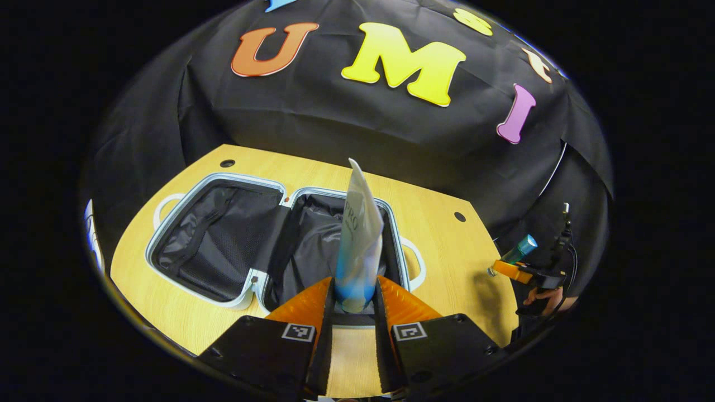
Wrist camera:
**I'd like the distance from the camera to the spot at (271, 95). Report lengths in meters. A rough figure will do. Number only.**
0.42

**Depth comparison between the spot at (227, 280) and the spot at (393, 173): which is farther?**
spot at (393, 173)

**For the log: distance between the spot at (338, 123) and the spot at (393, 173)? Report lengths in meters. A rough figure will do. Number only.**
0.27

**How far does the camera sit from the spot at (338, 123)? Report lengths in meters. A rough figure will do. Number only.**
0.49

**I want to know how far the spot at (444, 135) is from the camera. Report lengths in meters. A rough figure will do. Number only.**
0.49

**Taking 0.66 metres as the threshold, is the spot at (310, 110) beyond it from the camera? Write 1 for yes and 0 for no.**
0

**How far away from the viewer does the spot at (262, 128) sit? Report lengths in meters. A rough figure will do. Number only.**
0.50

